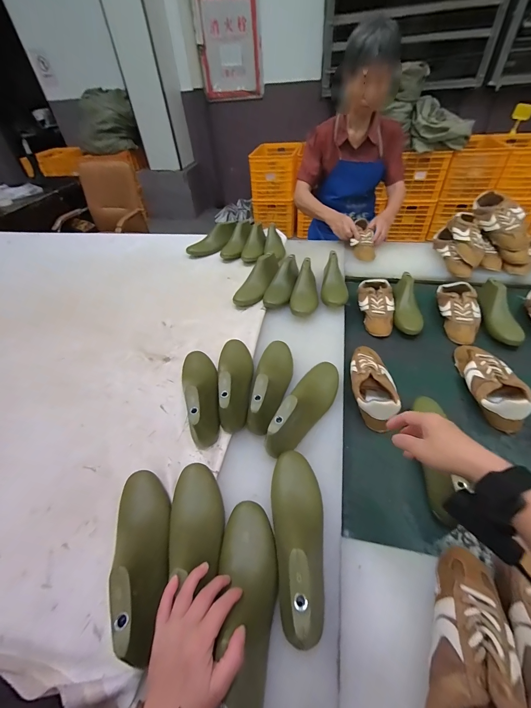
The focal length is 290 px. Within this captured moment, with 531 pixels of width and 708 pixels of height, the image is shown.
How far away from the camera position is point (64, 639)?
39.9 centimetres

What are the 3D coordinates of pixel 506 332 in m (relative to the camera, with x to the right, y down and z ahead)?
(0.659, -0.059, 0.803)

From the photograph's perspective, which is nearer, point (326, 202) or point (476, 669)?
point (476, 669)

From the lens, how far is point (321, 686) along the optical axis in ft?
1.158

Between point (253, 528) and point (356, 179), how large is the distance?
1.377 m

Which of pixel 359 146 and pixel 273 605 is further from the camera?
pixel 359 146

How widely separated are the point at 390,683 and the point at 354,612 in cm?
7.0

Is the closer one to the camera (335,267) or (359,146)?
(335,267)

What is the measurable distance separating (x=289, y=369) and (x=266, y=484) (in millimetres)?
262

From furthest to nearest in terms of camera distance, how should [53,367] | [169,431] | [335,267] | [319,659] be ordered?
[53,367], [335,267], [169,431], [319,659]

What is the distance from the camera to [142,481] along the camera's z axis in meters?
0.516

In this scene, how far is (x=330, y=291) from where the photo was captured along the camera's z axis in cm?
89.0

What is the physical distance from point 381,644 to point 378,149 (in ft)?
5.046

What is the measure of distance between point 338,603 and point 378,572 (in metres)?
0.073

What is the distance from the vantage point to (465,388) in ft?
2.270

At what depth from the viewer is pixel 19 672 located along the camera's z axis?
40.0 cm

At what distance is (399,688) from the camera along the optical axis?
348 mm

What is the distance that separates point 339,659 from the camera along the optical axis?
368 mm

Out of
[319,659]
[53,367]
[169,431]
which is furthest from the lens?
[53,367]

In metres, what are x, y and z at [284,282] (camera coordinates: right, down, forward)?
(0.061, -0.231, 0.946)

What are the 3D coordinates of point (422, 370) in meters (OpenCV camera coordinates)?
(0.398, 0.043, 0.743)

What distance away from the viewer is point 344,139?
4.018ft

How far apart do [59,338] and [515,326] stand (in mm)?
1524
